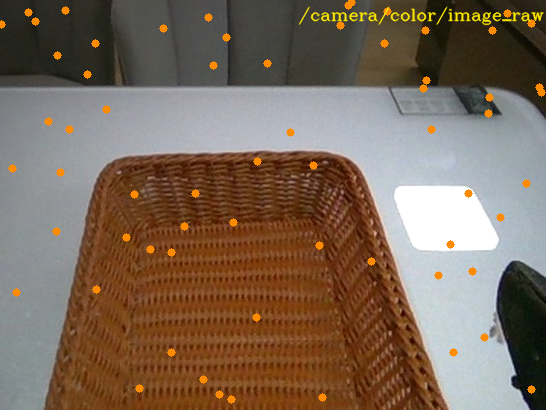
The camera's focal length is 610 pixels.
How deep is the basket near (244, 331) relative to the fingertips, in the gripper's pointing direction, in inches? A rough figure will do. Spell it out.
Eleven inches
